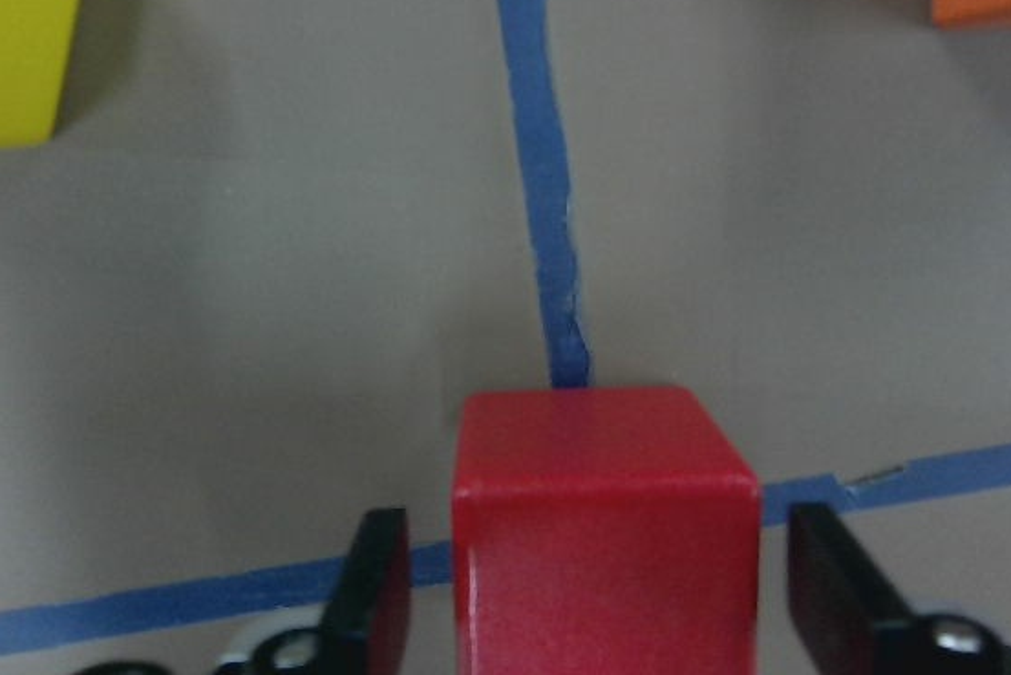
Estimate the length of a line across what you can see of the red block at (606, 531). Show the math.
True size ≈ 4.9 cm
Endpoints: (454, 531), (757, 531)
Size in the image = 757 - 454 = 303 px
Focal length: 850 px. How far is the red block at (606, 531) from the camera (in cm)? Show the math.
Distance = focal length × true size / size in the image = 850 × 4.9 / 303 = 13.7 cm
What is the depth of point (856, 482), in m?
0.189
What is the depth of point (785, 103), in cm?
17.7
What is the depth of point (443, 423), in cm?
18.4
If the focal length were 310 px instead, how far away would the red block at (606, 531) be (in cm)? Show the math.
Distance = focal length × true size / size in the image = 310 × 4.9 / 303 = 5.0 cm
